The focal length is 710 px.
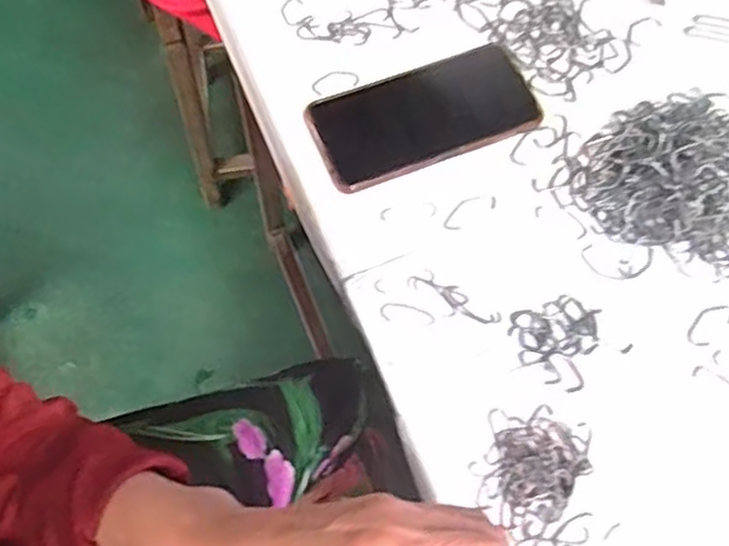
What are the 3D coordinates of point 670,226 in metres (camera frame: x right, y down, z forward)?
(0.217, -0.033, 0.503)

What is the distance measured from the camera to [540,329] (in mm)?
483

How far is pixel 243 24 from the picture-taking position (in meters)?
0.56

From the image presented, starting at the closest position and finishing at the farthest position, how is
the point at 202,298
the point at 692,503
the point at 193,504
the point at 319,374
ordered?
the point at 193,504 < the point at 692,503 < the point at 319,374 < the point at 202,298

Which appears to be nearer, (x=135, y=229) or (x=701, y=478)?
(x=701, y=478)

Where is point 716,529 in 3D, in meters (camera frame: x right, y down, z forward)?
(0.221, 0.161, 0.447)

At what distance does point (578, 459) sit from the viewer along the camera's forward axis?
17.84 inches

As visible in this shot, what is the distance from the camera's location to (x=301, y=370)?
752 mm

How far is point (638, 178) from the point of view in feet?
1.67

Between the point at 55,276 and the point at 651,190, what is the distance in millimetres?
1136

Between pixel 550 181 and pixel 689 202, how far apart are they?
3.76 inches

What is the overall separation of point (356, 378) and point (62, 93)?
1.05 m

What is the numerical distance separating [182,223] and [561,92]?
3.185 feet

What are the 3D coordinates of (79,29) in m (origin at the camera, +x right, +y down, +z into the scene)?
(-0.606, -0.519, 1.495)

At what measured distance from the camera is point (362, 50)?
556mm

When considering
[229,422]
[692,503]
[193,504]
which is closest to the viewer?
[193,504]

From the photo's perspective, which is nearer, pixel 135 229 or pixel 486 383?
pixel 486 383

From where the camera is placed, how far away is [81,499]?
28.2 cm

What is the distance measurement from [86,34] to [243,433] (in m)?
1.21

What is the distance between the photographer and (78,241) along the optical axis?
1.35 meters

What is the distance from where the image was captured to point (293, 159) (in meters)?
0.51

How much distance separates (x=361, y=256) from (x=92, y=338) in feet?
3.04

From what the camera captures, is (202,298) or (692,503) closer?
(692,503)
